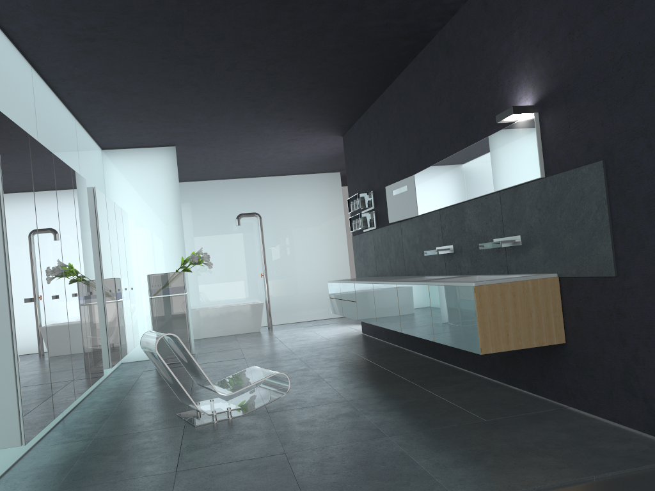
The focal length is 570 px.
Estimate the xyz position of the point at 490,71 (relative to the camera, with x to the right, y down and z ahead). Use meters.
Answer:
(1.52, -1.73, 5.28)

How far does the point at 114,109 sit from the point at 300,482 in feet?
20.3

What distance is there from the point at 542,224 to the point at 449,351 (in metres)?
2.60

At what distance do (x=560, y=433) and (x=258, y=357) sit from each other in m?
5.83

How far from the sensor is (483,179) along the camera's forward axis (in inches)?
217

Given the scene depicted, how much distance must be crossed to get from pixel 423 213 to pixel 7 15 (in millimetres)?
4812

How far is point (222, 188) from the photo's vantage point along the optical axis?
14.2 meters

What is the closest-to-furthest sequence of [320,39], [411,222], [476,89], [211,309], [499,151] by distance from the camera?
1. [499,151]
2. [476,89]
3. [320,39]
4. [411,222]
5. [211,309]

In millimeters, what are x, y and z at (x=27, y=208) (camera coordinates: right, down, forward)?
(-2207, -361, 4168)

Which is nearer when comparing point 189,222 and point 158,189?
point 158,189

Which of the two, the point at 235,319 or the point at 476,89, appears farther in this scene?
the point at 235,319

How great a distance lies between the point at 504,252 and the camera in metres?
5.30

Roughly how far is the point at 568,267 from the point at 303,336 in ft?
24.4

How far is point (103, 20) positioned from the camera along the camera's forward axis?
5225 mm

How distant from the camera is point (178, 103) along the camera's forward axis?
309 inches

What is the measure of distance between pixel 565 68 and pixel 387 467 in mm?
3137

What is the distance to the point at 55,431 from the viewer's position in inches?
215

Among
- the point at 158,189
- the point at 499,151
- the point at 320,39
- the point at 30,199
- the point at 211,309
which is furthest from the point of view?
the point at 211,309

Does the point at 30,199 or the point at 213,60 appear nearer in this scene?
the point at 30,199

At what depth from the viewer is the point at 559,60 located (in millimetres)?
4277

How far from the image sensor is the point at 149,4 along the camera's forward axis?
502cm

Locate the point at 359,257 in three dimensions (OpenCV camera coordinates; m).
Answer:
(0.59, -0.01, 10.40)

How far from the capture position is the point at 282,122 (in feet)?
30.8
